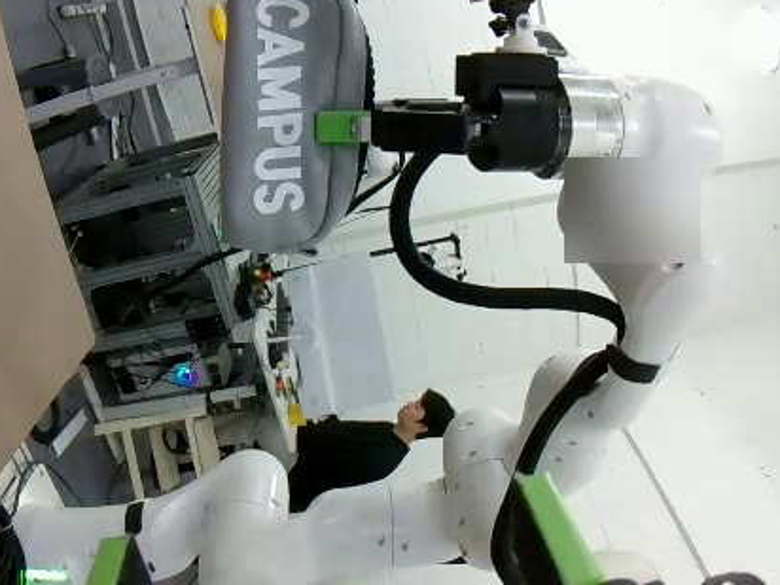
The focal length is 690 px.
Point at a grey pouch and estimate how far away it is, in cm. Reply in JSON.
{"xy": [296, 33], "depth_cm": 46.5}
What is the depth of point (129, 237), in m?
2.538
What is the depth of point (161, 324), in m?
2.570
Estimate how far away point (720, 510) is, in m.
2.172
